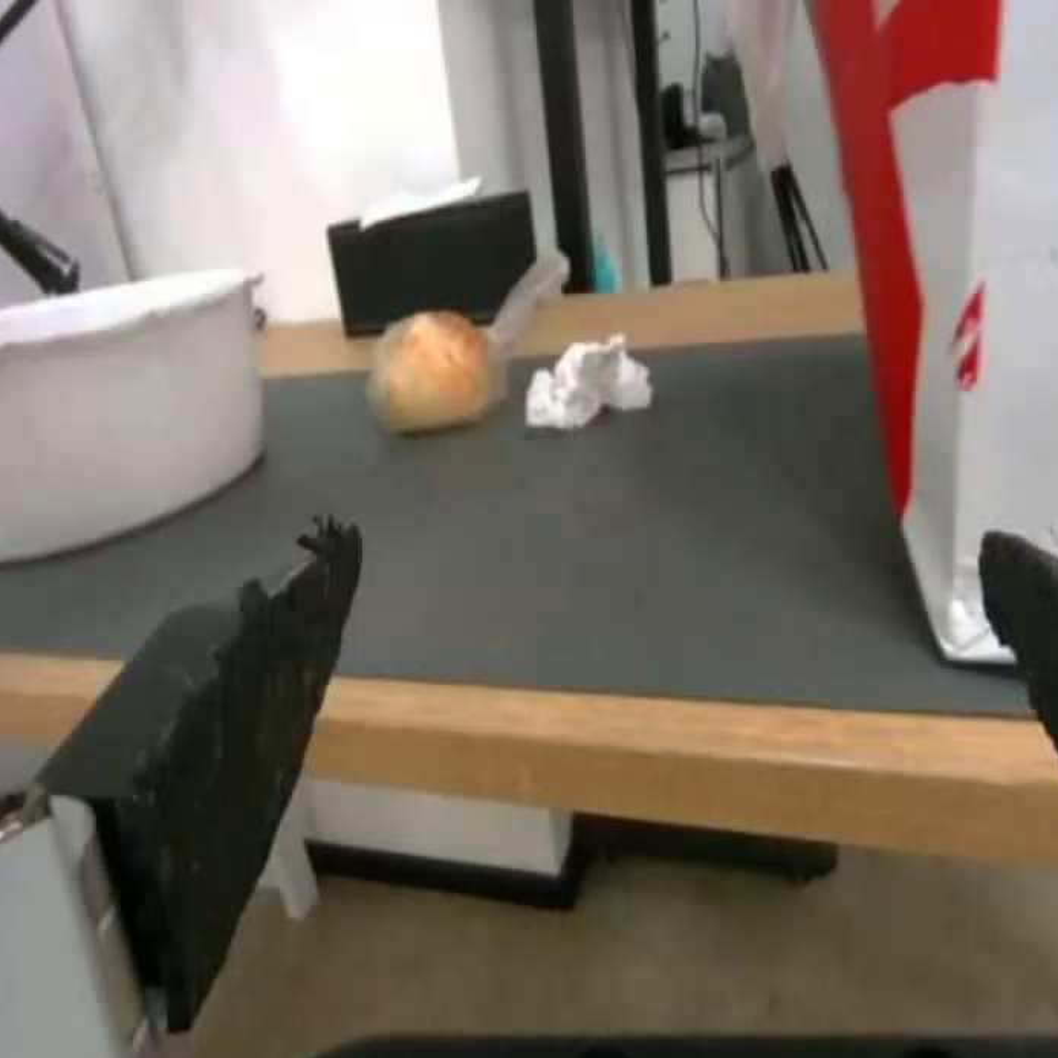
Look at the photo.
Along the camera's viewing axis, the tissue is 48.9 cm out.
Based on the photo, the length of the tissue is estimated at 8.2 cm.
